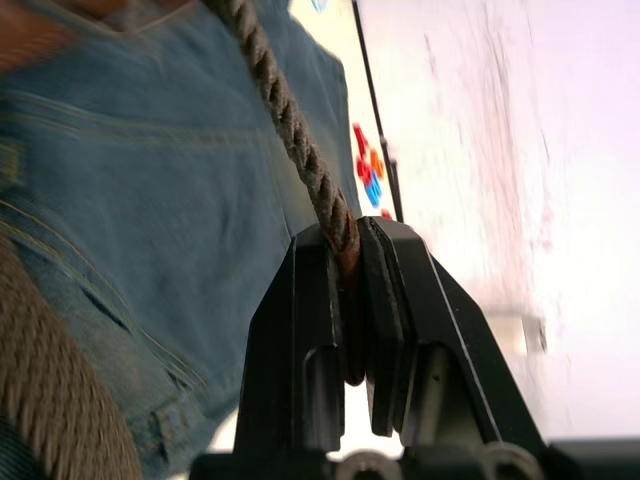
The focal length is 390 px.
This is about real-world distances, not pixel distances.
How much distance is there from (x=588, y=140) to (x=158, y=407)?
25.40 inches

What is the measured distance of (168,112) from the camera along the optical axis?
22.0 cm

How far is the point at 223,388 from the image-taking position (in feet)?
0.772

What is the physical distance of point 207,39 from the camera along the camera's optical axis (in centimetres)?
25.1

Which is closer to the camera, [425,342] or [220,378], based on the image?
[425,342]

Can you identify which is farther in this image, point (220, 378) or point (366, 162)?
point (366, 162)

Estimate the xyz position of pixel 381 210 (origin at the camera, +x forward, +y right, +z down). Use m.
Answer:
(0.617, 0.094, -0.036)

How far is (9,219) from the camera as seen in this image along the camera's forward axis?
13.3cm

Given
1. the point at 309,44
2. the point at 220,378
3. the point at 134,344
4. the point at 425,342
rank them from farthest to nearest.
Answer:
1. the point at 309,44
2. the point at 220,378
3. the point at 134,344
4. the point at 425,342

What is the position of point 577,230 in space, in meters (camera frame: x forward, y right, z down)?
(0.610, 0.401, -0.004)

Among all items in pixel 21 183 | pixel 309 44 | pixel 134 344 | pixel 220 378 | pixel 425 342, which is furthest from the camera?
pixel 309 44

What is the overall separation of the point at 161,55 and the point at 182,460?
0.212 m

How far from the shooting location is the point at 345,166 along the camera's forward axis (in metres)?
0.476

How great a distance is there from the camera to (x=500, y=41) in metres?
0.574

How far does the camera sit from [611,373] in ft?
2.135

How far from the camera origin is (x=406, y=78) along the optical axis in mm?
632

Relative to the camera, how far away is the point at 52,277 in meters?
0.145

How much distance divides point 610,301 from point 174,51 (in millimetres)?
712

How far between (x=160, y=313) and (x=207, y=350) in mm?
41

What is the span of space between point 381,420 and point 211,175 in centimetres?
20.9

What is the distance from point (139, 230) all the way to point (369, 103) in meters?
0.526

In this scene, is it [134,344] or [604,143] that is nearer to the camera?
[134,344]

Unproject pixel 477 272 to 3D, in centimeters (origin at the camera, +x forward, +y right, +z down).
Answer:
(69.2, 27.5, 7.0)
